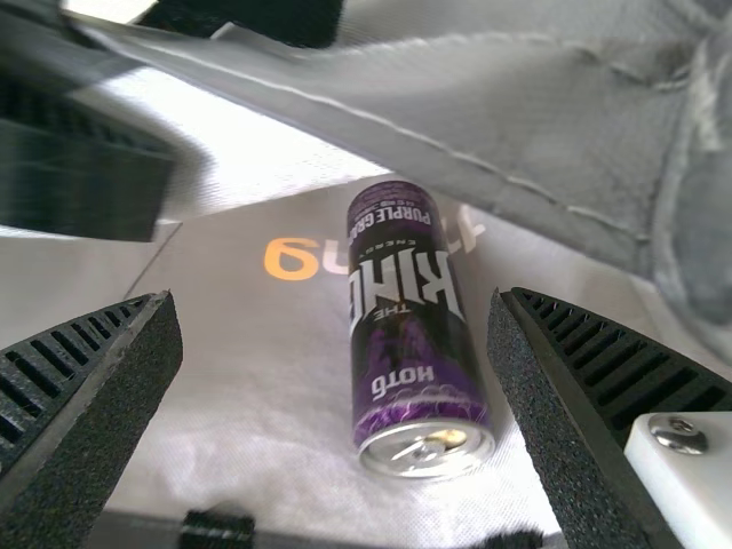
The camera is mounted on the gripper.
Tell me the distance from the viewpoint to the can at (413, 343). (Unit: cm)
20.2 centimetres.
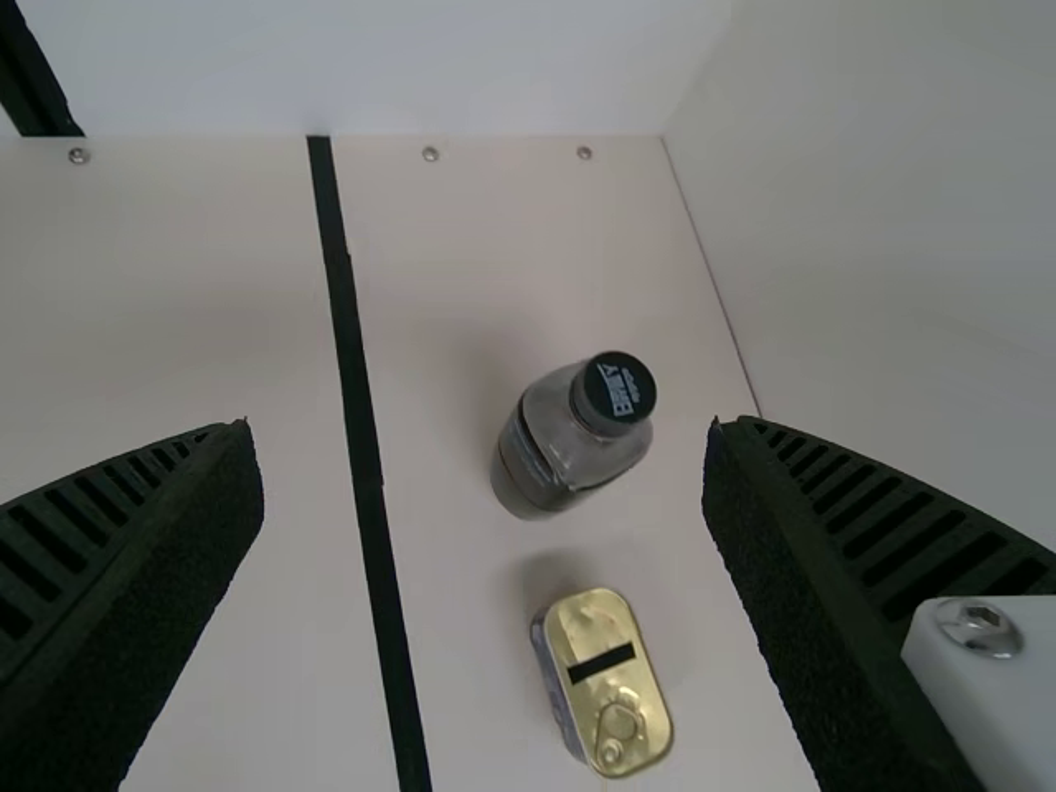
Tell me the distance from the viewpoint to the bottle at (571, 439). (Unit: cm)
32.6 centimetres.
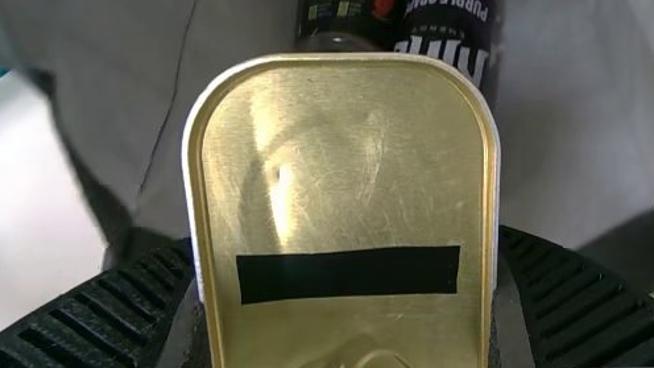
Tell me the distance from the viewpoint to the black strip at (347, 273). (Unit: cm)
9.5 centimetres.
